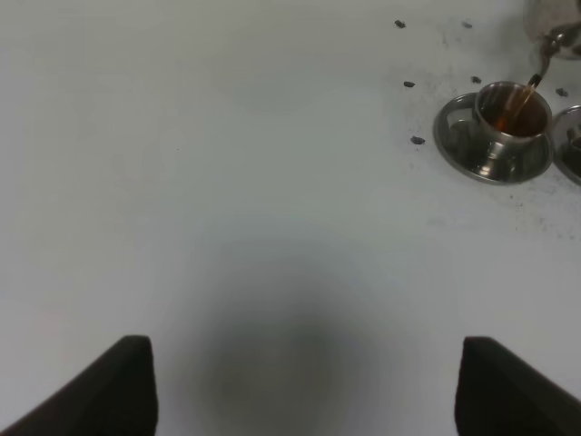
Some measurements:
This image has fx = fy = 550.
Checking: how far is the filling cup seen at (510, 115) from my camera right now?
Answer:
~42 cm.
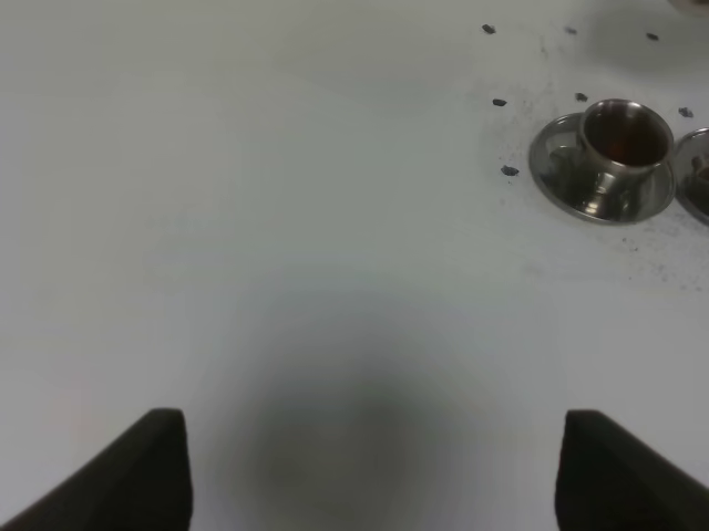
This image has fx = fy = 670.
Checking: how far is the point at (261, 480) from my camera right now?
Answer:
~32 cm.
